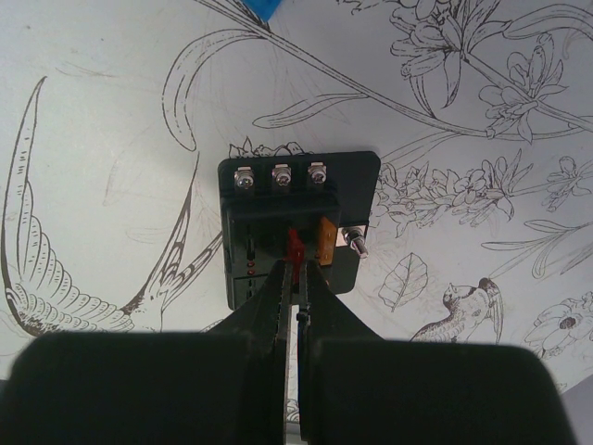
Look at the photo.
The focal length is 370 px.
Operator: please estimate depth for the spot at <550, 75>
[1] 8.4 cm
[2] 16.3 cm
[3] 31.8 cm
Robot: 2
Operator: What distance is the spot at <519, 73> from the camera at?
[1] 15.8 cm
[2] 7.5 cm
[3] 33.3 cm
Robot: 1
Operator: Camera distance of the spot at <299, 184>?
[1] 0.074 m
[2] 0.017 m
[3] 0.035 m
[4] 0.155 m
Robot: 4
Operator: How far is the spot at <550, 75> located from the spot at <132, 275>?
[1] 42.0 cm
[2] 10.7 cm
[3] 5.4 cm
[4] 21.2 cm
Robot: 4
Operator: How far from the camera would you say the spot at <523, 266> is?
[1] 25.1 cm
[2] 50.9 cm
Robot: 1
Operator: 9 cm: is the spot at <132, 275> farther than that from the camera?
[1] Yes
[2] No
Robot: 1
